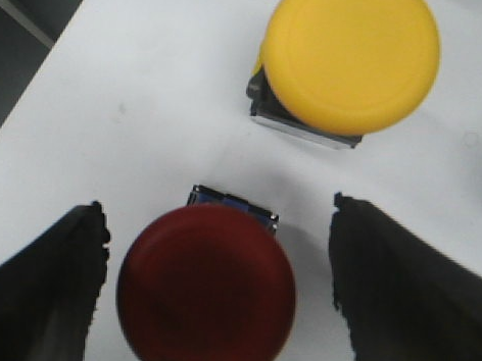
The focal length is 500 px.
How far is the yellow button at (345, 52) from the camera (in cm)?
10.9
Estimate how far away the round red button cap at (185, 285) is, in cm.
10.6
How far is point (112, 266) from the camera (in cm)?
18.0
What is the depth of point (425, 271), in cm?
8.2
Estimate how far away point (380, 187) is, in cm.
17.9
